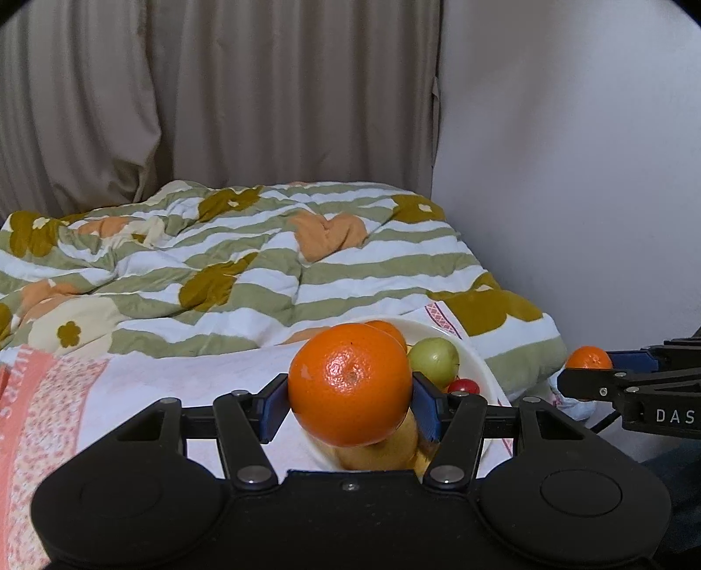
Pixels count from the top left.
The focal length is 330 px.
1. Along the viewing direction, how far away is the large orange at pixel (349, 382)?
I'd say 0.124 meters.
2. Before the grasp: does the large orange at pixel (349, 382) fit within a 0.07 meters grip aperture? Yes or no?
yes
